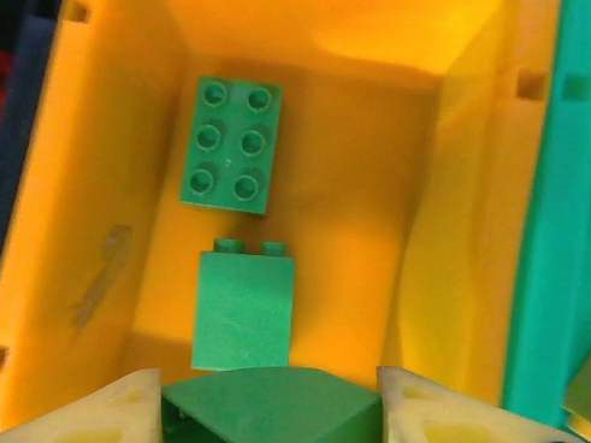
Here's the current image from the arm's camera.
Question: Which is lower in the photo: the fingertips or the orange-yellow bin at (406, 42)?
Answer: In the photo, the fingertips appear lower than the orange-yellow bin at (406, 42).

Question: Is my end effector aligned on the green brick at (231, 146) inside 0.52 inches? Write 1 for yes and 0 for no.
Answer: 0

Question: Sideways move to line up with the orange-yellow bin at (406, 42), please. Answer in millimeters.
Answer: Roughly 44 millimeters to the right.

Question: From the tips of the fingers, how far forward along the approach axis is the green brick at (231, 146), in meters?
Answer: Still 0.095 meters.

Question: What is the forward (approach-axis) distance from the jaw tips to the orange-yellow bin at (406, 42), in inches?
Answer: 3.6 inches in the pointing direction.

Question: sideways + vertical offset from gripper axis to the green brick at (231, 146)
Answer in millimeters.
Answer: It's 13 millimeters to the left and 23 millimeters up.

